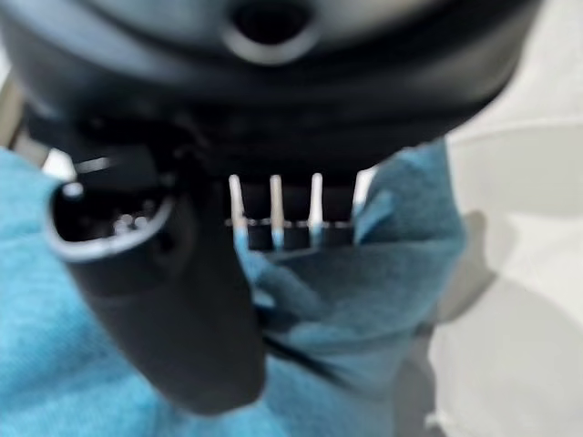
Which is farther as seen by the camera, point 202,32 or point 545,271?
point 545,271

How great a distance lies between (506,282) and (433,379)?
7.2cm

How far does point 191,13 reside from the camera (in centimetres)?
3.8

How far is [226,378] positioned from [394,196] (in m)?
0.090

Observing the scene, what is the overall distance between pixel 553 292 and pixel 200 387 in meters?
0.159

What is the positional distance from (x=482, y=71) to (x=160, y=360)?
0.323 ft

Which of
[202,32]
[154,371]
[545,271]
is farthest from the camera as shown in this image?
[545,271]

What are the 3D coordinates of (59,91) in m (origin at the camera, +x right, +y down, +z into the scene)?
(-0.040, -0.024, 0.047)

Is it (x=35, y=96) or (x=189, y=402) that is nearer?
(x=35, y=96)

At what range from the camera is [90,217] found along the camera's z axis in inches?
2.40

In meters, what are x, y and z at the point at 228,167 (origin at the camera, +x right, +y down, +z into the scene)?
(-0.016, -0.015, 0.070)

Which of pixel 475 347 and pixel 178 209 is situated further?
pixel 475 347

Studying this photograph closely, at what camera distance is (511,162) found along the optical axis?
15.6 cm

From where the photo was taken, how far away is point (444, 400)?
0.523 ft

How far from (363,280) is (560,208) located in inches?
4.43

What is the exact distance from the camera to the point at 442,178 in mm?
114

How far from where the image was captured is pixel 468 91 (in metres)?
0.051

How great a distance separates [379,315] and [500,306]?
8.8 centimetres

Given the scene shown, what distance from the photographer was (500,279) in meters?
0.149

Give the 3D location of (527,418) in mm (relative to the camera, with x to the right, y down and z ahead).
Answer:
(111, 89, 127)

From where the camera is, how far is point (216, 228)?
7.1 cm

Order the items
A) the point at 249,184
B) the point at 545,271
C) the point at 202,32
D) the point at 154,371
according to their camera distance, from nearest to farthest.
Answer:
the point at 202,32 → the point at 154,371 → the point at 249,184 → the point at 545,271

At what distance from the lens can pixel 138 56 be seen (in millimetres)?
42
